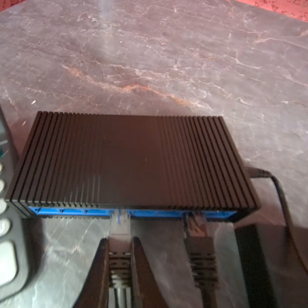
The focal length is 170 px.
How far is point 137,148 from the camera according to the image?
0.373ft

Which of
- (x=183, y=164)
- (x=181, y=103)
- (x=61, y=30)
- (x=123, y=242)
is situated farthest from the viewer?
(x=61, y=30)

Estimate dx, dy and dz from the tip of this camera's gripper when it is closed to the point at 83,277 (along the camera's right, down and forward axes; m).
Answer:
(-0.027, 0.033, 0.022)

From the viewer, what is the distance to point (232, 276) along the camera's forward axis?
13.5 cm

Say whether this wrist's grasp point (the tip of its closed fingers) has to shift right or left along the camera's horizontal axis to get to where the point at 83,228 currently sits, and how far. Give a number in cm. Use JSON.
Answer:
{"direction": "left", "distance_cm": 3.4}

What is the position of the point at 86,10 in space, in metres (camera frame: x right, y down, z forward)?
(-0.118, -0.236, 0.279)

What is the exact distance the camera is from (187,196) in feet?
0.332

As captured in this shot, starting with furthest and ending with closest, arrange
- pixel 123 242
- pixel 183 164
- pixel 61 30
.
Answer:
1. pixel 61 30
2. pixel 183 164
3. pixel 123 242

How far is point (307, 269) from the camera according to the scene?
121 millimetres

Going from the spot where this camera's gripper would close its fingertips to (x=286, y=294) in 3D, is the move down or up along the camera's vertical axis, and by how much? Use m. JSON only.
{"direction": "down", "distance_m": 0.023}

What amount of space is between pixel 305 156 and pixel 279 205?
5.8cm

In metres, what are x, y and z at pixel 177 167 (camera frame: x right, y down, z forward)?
(0.013, 0.007, 0.111)

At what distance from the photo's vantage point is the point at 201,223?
0.343 ft

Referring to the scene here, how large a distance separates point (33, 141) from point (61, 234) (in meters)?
0.070

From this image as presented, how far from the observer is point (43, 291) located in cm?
10.6

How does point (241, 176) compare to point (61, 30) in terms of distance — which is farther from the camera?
point (61, 30)

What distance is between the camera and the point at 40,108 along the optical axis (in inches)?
6.79

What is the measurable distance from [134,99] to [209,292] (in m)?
0.167

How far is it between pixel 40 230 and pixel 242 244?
148 mm

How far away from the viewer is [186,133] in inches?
5.04

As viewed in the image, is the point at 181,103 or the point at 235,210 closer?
the point at 235,210

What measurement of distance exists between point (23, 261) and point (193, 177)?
4.72 inches

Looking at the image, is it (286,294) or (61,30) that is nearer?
(286,294)

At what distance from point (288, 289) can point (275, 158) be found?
0.103 meters

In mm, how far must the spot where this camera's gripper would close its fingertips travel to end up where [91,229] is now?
46

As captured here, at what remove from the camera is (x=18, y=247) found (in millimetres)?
101

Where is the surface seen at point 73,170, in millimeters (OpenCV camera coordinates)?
(-48, 9, 96)
